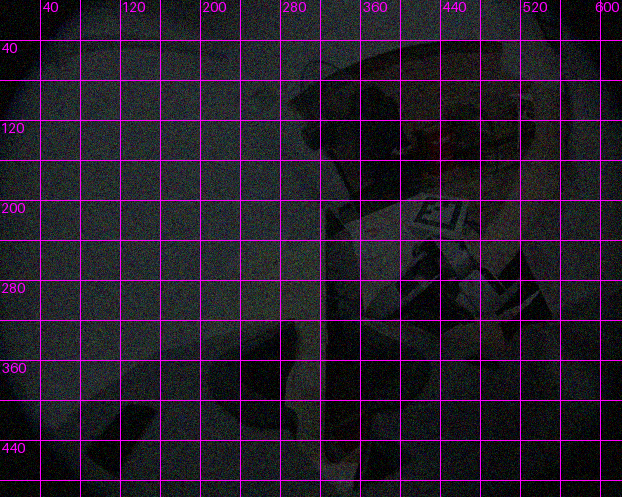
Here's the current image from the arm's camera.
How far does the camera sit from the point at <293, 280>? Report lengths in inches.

4.8

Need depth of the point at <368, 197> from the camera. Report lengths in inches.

64.7

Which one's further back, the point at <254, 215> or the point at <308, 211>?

point at <308, 211>

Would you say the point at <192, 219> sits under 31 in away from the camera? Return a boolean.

True

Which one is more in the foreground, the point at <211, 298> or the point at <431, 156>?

point at <211, 298>

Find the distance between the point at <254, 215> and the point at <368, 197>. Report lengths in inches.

58.6

